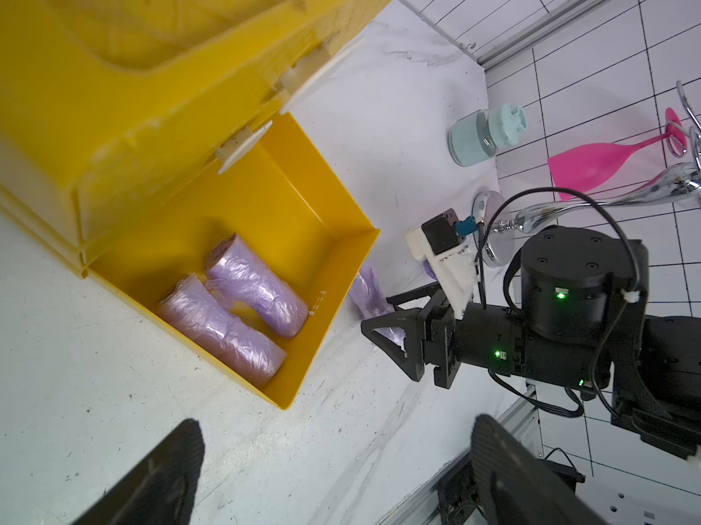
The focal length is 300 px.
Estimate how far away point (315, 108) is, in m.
0.365
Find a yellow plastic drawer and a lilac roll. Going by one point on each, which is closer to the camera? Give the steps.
Yellow plastic drawer: at (280, 198), depth ≈ 31.7 cm
Lilac roll: at (190, 310), depth ≈ 21.8 cm
Compare the depths: 21.8 < 31.7
Answer: lilac roll
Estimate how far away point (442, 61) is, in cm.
57.1
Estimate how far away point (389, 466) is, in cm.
37.9
